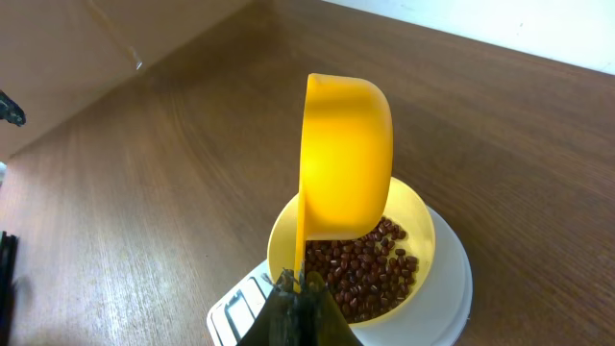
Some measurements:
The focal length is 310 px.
Distance, point (568, 280) to point (405, 105) in cm? Don't use digits. Twenty-five centimetres
How much distance lies between point (238, 331) and point (41, 289), point to point in cm? Don't use digits. Thirty-three centimetres
Check whether the distance from the camera to point (41, 289) is below 85 centimetres. Reply YES or NO. YES
Can you tell how far point (405, 105) is from the camera in cm? Don't use digits. Forty-one centimetres
Please tell me the depth of point (236, 102) as seen from the camera. Report lengths in cm. Don't use digits. Fifty-five centimetres
